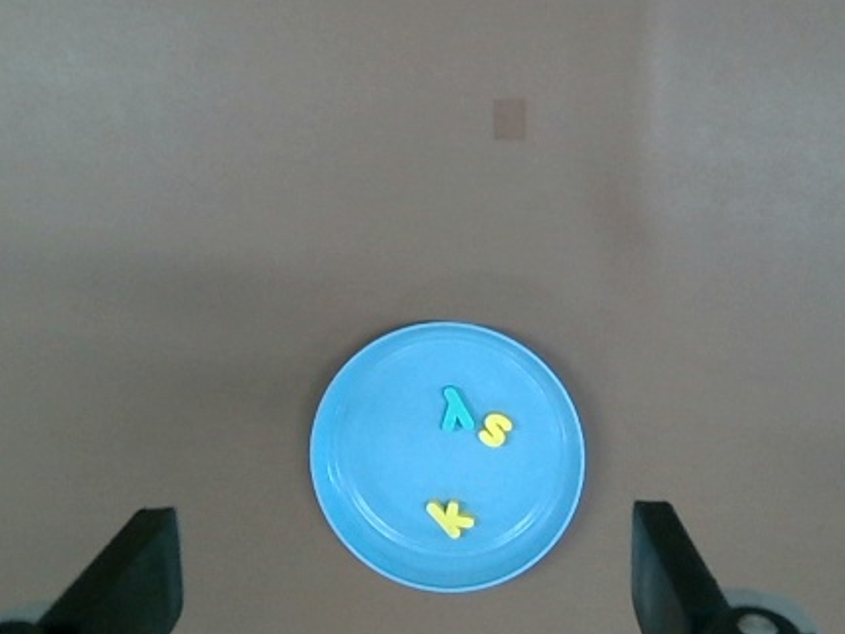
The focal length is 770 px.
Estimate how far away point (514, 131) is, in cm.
55.4
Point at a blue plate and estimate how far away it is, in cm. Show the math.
Pixel: (384, 453)
Edge pixels: (310, 457), (583, 457)
Size in the image = 583 - 310 = 273 px
True size ~ 19.7 cm
Depth = focal length * true size / size in the image = 770 * 19.7 / 273 = 55.6 cm
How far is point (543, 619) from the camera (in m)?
0.574
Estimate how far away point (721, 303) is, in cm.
55.3
